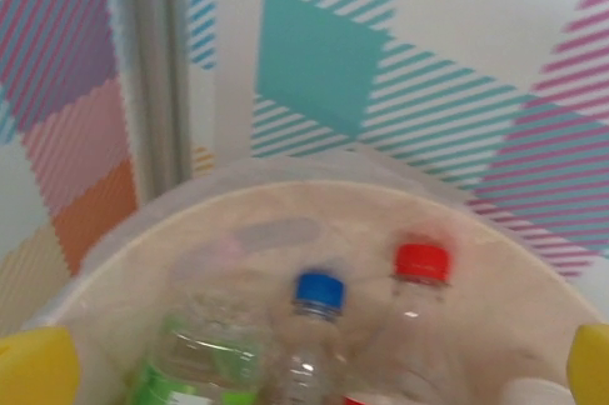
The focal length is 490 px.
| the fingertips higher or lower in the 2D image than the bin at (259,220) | lower |
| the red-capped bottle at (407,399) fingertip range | 16.0 cm |
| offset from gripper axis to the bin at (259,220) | left: 3.1 cm, then down: 6.8 cm |
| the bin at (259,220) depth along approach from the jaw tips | 15.4 cm |
